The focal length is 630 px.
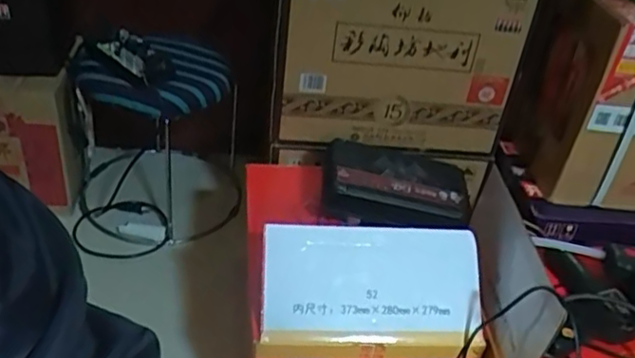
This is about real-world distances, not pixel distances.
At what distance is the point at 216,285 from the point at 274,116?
40.3 centimetres

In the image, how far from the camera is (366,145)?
975 millimetres

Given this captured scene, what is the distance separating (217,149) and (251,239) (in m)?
0.554

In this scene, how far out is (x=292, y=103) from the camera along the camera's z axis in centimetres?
95.9

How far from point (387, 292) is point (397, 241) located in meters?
0.063

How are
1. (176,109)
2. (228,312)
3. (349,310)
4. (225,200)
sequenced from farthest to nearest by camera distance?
1. (225,200)
2. (228,312)
3. (176,109)
4. (349,310)

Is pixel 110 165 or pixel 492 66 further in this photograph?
pixel 110 165

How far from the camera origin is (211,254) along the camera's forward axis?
4.049ft

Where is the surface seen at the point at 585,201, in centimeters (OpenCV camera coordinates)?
(39.7, 3.4, 93.1)

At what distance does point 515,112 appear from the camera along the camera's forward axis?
98.3 centimetres

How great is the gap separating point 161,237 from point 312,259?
0.549 meters

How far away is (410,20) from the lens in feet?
2.871

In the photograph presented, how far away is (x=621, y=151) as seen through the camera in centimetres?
87.2

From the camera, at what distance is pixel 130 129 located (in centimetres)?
142.3

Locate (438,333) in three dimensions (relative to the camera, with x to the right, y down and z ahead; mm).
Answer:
(147, 188, 760)

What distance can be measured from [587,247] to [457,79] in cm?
30.1

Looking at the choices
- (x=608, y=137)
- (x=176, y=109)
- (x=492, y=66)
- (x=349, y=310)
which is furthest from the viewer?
(x=176, y=109)

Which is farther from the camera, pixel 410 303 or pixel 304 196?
pixel 304 196

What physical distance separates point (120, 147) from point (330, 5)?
2.369ft

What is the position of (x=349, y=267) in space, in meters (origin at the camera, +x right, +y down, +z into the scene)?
(0.039, 0.107, 0.760)

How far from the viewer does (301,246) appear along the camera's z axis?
0.765 metres

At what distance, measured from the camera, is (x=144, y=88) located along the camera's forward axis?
106.1 centimetres

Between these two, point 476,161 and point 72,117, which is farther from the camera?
point 72,117
